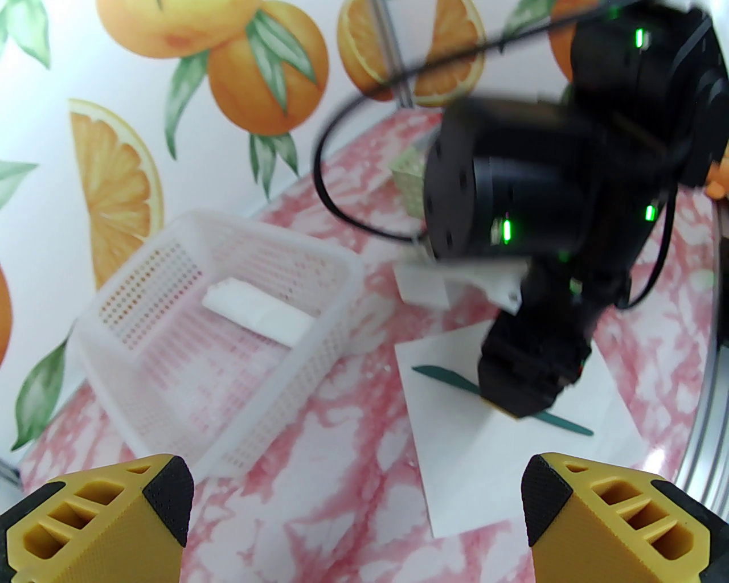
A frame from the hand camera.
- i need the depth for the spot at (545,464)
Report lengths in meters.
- roughly 0.081 meters
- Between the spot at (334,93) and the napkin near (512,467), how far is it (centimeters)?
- roughly 72.8 centimeters
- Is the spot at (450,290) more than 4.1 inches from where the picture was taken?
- yes
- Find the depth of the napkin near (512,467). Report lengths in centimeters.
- roughly 27.8 centimeters
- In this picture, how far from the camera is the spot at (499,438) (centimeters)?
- roughly 29.9 centimeters
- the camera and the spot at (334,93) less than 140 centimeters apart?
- yes
